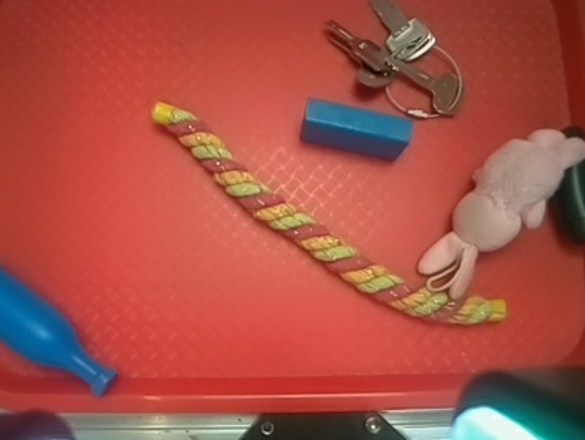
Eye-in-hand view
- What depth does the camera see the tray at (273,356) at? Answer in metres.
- It's about 0.287 m away.
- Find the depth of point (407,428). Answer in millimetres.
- I'd say 281 mm.
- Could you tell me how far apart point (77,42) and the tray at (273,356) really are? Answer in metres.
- About 0.237 m.
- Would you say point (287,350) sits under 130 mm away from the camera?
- nope
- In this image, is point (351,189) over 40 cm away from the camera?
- nope
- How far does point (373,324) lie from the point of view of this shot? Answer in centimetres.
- 29.3 cm or so.
